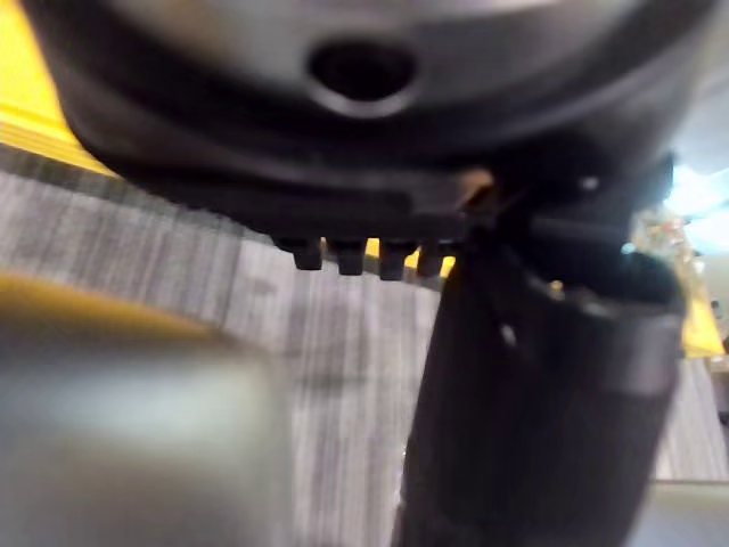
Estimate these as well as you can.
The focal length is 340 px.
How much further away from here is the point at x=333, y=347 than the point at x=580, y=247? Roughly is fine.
about 623 mm
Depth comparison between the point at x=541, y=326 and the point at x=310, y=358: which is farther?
the point at x=310, y=358
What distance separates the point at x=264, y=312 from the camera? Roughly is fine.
about 613 mm
